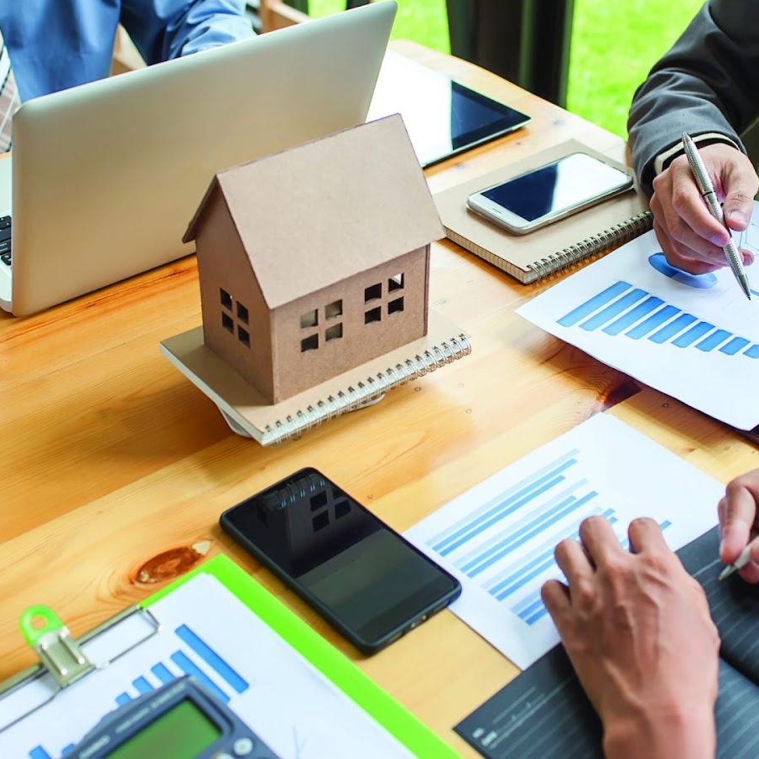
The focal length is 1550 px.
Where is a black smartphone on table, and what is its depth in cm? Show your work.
Location: (341, 559)
Edges: (247, 501), (430, 616)
Span in the image = √((430 - 247)² + (616 - 501)²) = 216 px
True span ≈ 13.6 cm
Distance from the camera = focal length × true span / span in the image = 1550 × 13.6 / 216 = 97.6 cm
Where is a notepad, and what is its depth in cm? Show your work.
Location: (549, 237)
Edges: (444, 226), (652, 219)
Span in the image = √((652 - 444)² + (226 - 219)²) = 208 px
True span ≈ 16.9 cm
Distance from the camera = focal length × true span / span in the image = 1550 × 16.9 / 208 = 125.9 cm
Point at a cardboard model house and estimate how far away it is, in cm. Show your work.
Location: (314, 257)
Edges: (234, 367), (406, 132)
Span in the image = √((406 - 234)² + (367 - 132)²) = 291 px
True span ≈ 19.6 cm
Distance from the camera = focal length × true span / span in the image = 1550 × 19.6 / 291 = 104.4 cm
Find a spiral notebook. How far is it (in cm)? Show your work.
Location: (316, 398)
Edges: (198, 387), (469, 350)
Span in the image = √((469 - 198)² + (387 - 350)²) = 274 px
True span ≈ 18.9 cm
Distance from the camera = focal length × true span / span in the image = 1550 × 18.9 / 274 = 106.9 cm
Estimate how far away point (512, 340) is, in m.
1.169
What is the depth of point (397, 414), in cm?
110.0
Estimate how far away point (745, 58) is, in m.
1.470
